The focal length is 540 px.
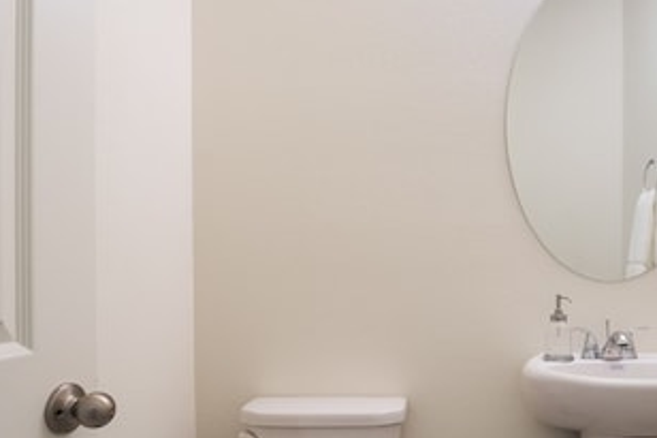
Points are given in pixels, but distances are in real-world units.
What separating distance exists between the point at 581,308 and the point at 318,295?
726 millimetres

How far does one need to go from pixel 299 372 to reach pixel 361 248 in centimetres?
38

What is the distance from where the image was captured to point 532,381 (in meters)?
1.15

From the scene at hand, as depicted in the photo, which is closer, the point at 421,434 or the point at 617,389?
the point at 617,389

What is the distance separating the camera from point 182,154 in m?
1.56

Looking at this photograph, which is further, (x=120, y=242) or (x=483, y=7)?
(x=483, y=7)

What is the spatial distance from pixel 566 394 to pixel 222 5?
1.36 metres

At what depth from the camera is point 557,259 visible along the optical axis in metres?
1.39

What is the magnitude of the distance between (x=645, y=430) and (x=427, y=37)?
114 centimetres

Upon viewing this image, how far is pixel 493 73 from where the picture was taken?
1481 mm

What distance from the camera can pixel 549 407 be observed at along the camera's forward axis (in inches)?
44.0

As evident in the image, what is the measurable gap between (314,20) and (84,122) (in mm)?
936

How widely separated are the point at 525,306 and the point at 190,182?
3.21 feet

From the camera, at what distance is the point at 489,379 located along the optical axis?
140 centimetres

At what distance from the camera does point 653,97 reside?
138cm

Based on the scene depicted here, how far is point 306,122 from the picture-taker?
61.8 inches

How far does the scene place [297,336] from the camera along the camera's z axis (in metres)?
1.52

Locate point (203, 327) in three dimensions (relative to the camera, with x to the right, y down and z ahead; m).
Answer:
(-0.32, 0.31, 1.58)

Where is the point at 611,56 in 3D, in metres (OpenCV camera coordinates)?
(0.79, -0.45, 1.42)

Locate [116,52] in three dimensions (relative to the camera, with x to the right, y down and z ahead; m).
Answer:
(-0.42, -0.34, 1.29)

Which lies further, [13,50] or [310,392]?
[310,392]

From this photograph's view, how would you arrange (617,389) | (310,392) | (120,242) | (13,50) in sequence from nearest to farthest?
(13,50)
(617,389)
(120,242)
(310,392)

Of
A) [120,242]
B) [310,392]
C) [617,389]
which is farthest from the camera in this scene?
[310,392]
